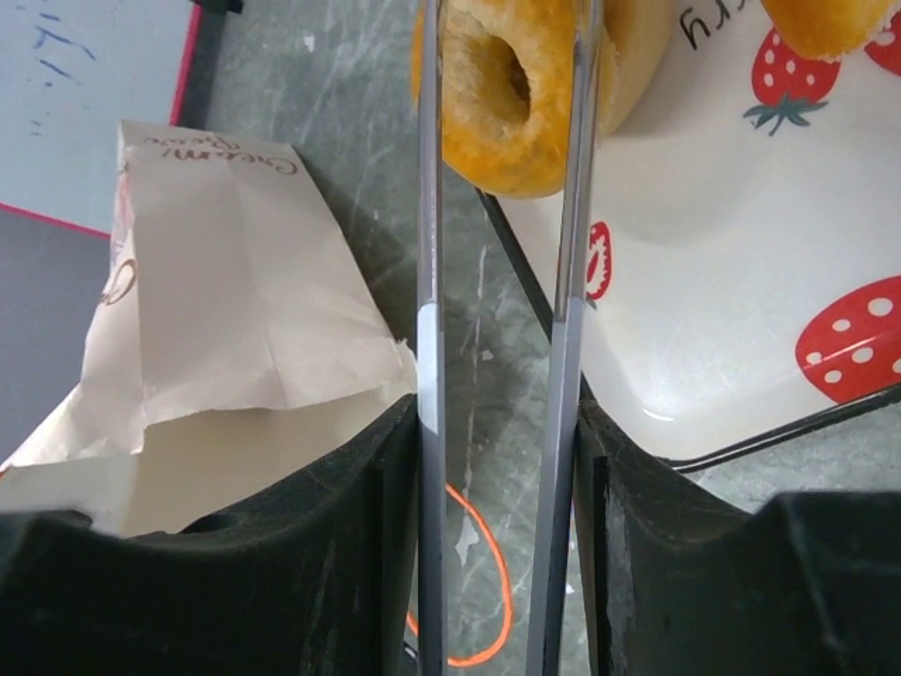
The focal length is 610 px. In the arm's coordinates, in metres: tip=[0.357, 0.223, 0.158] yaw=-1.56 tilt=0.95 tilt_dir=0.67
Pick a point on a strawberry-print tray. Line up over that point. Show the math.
Strawberry-print tray: pixel (851, 235)
Where the gripper would land: (738, 334)
Gap right in the picture ≈ 0.040 m
Gap up in the picture ≈ 0.042 m
Picture right, in the arm's axes = (cos(yaw), sin(yaw)) = (cos(-1.56), sin(-1.56)) = (0.011, -1.000)
Picture up, in the arm's axes = (-sin(yaw), cos(yaw)) = (1.000, 0.011)
Move = gap right * picture right + gap up * picture up = 0.040 * (0.011, -1.000) + 0.042 * (1.000, 0.011) = (0.042, -0.040) m
Goal = tip + move = (0.357, 0.223) + (0.042, -0.040) = (0.399, 0.183) m
Distance to move = sqrt(0.042^2 + (-0.040)^2) = 0.058 m
Lined up already (within 0.02 m)? 0.058 >= 0.02, so no
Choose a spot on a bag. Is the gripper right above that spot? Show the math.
Bag: pixel (247, 365)
Where the gripper would land: (738, 334)
Gap right in the picture ≈ -0.182 m
Gap up in the picture ≈ -0.017 m
Picture right, in the arm's axes = (cos(yaw), sin(yaw)) = (cos(-1.56), sin(-1.56)) = (0.011, -1.000)
Picture up, in the arm's axes = (-sin(yaw), cos(yaw)) = (1.000, 0.011)
Move = gap right * picture right + gap up * picture up = -0.182 * (0.011, -1.000) + (-0.017) * (1.000, 0.011) = (-0.019, 0.182) m
Goal = tip + move = (0.357, 0.223) + (-0.019, 0.182) = (0.338, 0.405) m
Distance to move = sqrt((-0.019)^2 + 0.182^2) = 0.183 m
Lined up (within 0.02 m)? 0.183 >= 0.02, so no
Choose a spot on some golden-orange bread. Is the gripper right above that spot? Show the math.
Golden-orange bread: pixel (507, 35)
Where the gripper would land: (738, 334)
Gap right in the picture ≈ -0.061 m
Gap up in the picture ≈ 0.115 m
Picture right, in the arm's axes = (cos(yaw), sin(yaw)) = (cos(-1.56), sin(-1.56)) = (0.011, -1.000)
Picture up, in the arm's axes = (-sin(yaw), cos(yaw)) = (1.000, 0.011)
Move = gap right * picture right + gap up * picture up = -0.061 * (0.011, -1.000) + 0.115 * (1.000, 0.011) = (0.114, 0.062) m
Goal = tip + move = (0.357, 0.223) + (0.114, 0.062) = (0.471, 0.285) m
Distance to move = sqrt(0.114^2 + 0.062^2) = 0.130 m
Lined up (within 0.02 m)? 0.130 >= 0.02, so no
